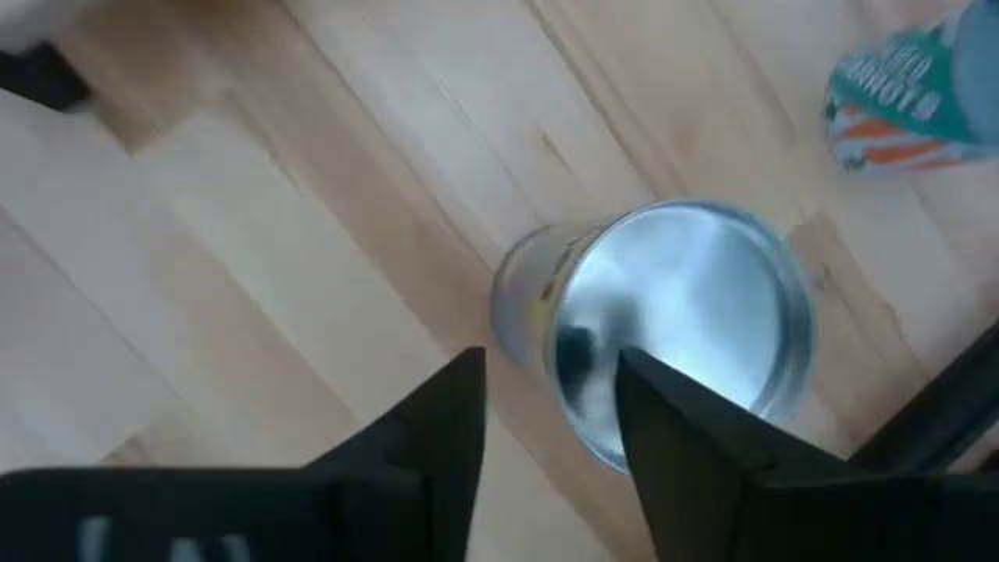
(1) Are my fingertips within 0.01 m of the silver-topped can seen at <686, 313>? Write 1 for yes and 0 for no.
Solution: 0
